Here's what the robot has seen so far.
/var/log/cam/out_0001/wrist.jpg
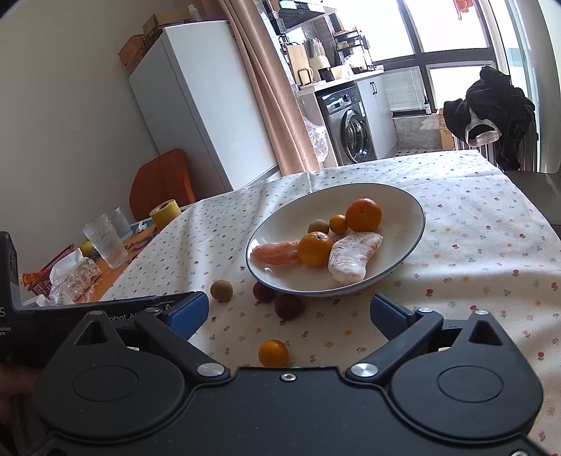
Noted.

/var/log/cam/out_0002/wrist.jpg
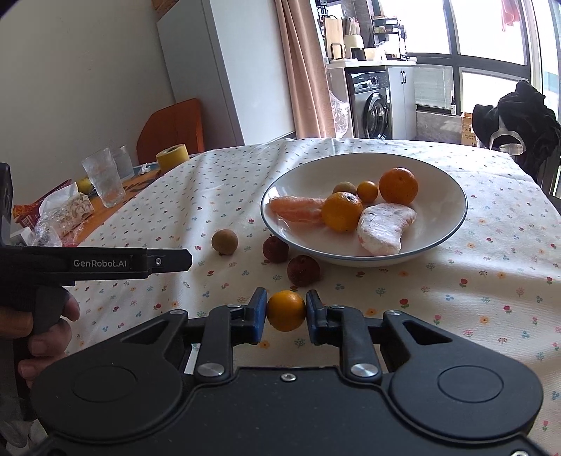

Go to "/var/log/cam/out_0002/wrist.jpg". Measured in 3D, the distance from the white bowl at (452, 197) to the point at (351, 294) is 14.1 cm.
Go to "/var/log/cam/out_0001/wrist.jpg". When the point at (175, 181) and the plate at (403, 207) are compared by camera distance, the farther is the point at (175, 181).
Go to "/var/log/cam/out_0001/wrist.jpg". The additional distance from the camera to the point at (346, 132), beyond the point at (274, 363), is 156.8 cm.
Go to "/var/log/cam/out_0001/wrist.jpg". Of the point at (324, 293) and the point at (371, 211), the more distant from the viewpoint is the point at (371, 211).
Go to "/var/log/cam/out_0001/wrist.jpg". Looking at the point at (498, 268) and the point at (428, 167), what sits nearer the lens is the point at (498, 268).
